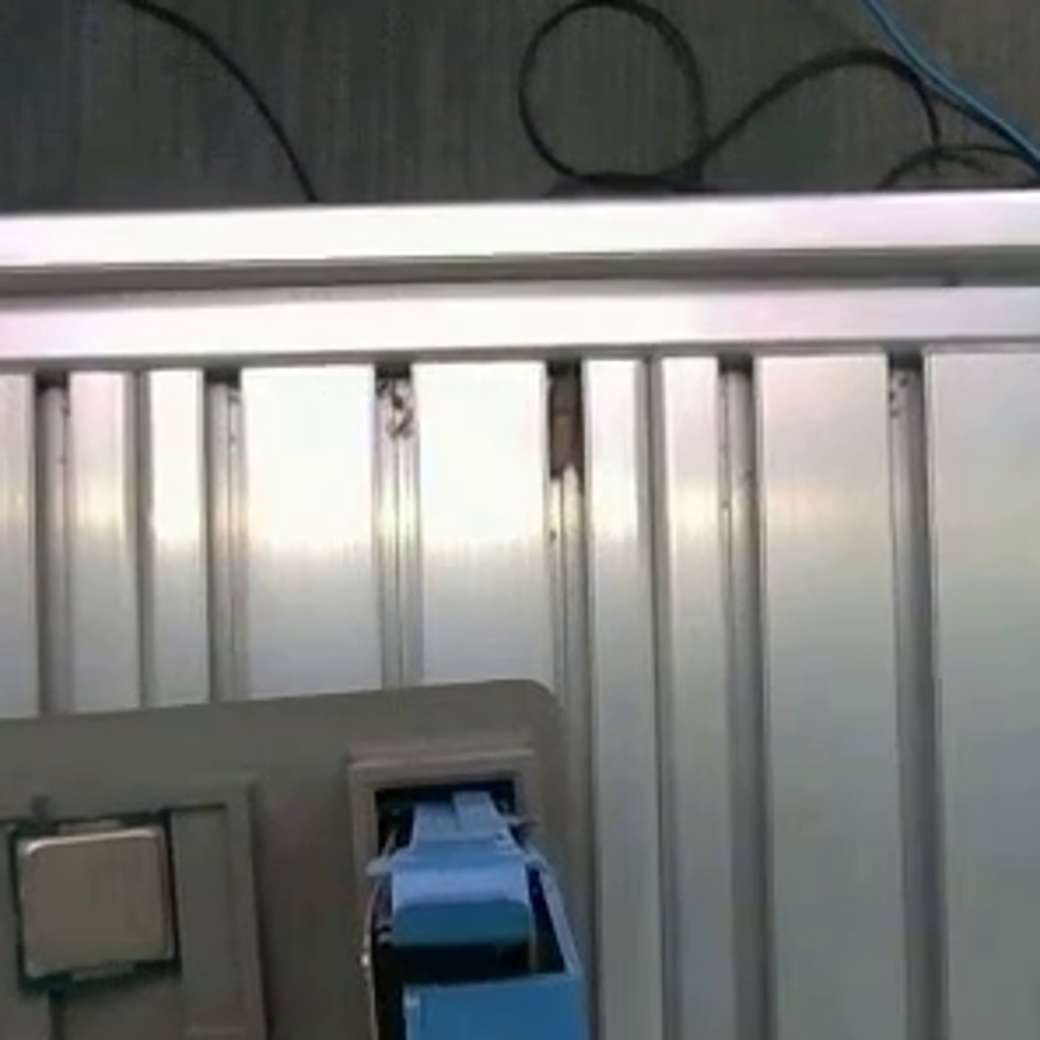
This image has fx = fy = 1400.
Edge to edge, how wide is the small square silver chip seen at (92, 898)? I need it in centimeters. Round it. Write numbers in words.
Three centimetres
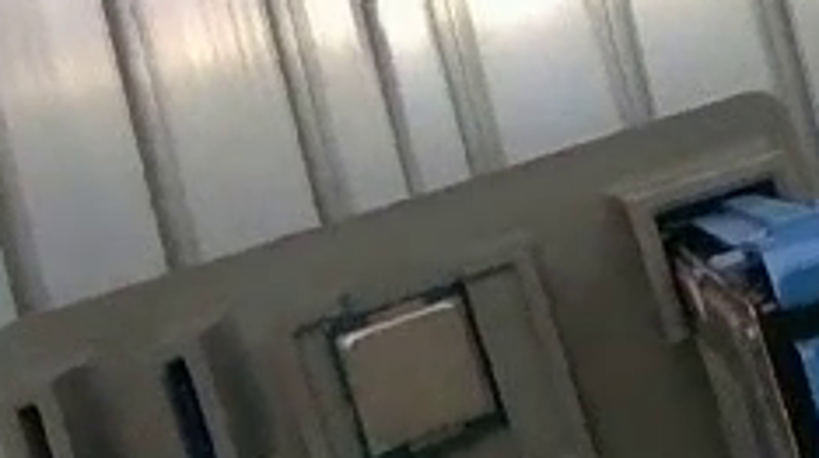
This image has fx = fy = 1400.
Edge to edge, how wide is the square processor chip seen at (411, 375)? I need it in centimeters. Round it. Write numbers in words.
Three centimetres
